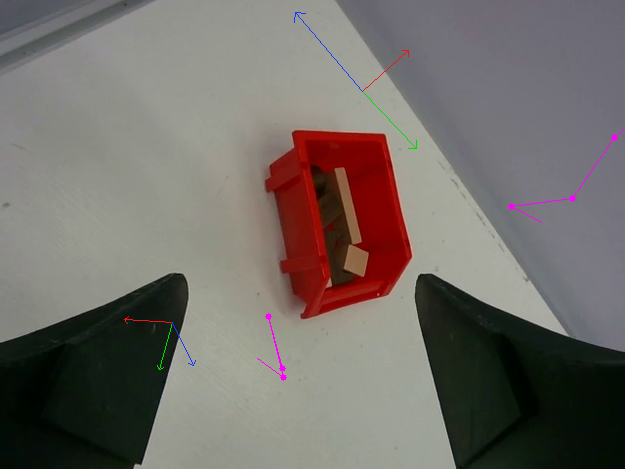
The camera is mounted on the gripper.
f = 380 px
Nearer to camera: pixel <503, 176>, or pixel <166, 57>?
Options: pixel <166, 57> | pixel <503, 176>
pixel <166, 57>
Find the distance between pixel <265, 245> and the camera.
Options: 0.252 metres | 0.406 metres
0.406 metres
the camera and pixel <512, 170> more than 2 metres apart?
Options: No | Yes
No
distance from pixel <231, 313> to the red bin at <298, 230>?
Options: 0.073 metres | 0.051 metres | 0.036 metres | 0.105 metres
0.105 metres
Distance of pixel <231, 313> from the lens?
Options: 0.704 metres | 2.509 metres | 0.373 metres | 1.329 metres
0.373 metres
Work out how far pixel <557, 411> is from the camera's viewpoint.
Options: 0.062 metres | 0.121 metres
0.062 metres
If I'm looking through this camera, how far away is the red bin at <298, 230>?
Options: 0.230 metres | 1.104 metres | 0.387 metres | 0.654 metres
0.387 metres
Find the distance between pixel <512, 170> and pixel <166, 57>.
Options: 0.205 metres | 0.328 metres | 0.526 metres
0.526 metres
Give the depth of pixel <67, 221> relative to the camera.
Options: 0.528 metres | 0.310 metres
0.310 metres
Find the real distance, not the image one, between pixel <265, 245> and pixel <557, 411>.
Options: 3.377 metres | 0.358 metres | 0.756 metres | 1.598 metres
0.358 metres
